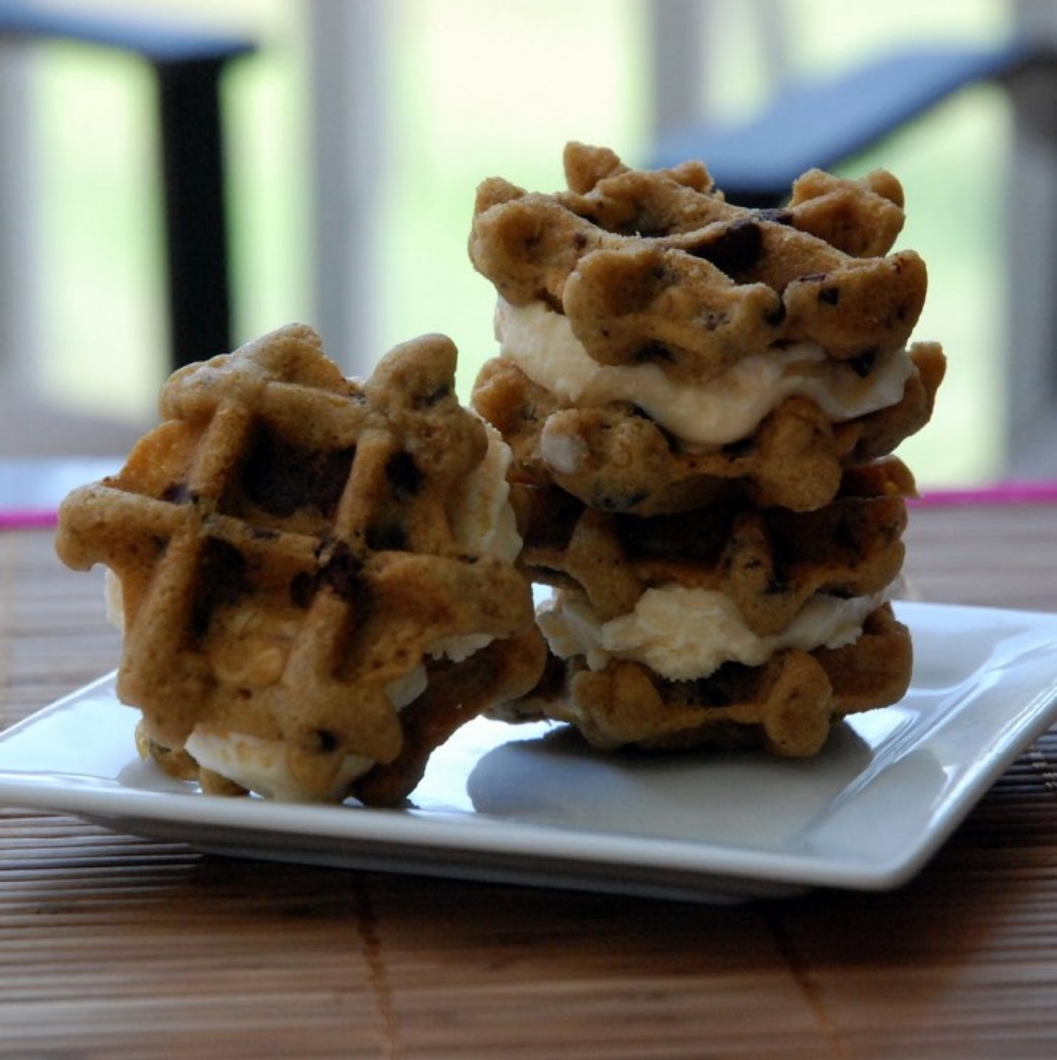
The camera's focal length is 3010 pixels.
the vanilla ice cream filling located at (695, 401) depth from viewpoint (centimeters): 47.2
required jaw opening for the golden brown waffle located at (309, 562) (centimeters): 7.0
true length of the vanilla ice cream filling located at (695, 401) (centimeters): 6.2
